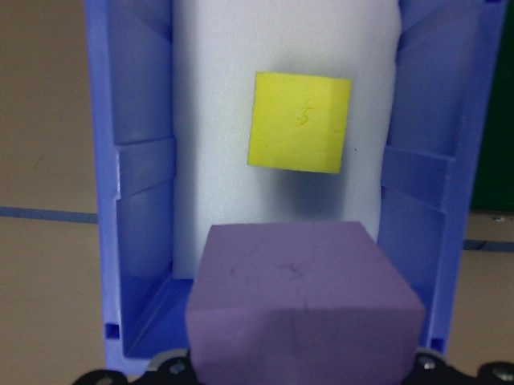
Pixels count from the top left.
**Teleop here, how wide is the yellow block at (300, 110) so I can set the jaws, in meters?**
Approximately 0.058 meters

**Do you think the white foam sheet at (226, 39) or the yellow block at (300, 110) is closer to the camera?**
The yellow block

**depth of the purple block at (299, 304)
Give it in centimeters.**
Approximately 8.9 centimeters

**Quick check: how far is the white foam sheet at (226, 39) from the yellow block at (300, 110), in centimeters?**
Approximately 9.5 centimeters

